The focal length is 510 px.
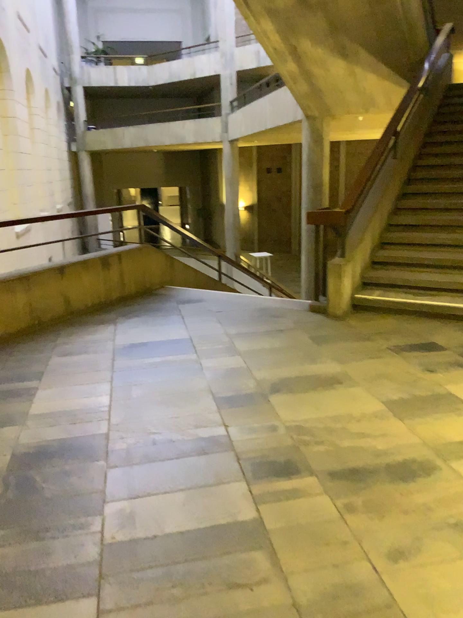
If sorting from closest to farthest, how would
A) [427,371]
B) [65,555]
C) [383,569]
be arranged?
[383,569]
[65,555]
[427,371]

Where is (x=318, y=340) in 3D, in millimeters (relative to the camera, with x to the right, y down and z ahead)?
(678, 294, 3959)

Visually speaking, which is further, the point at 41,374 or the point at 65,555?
the point at 41,374

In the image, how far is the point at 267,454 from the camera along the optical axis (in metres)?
2.43

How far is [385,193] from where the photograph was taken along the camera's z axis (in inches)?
184

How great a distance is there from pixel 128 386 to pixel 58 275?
6.24ft

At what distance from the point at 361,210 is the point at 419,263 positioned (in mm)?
763

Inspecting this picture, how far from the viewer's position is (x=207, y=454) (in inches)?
96.4

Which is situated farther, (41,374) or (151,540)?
(41,374)

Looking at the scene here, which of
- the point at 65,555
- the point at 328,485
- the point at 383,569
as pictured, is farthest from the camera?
the point at 328,485

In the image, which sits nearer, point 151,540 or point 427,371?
point 151,540

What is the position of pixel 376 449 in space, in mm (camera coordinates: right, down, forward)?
(693, 698, 2441)

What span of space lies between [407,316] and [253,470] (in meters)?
2.62

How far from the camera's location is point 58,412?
2.91m

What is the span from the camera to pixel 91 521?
2.00 metres

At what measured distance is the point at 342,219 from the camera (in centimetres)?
473

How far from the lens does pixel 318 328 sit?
4238mm

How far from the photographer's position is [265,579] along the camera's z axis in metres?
1.69

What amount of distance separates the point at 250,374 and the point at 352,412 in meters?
0.80

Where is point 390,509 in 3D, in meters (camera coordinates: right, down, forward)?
(0.63, 0.81, 2.02)

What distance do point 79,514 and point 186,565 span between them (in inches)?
20.7

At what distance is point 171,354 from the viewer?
3770mm

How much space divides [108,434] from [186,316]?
2.15 metres
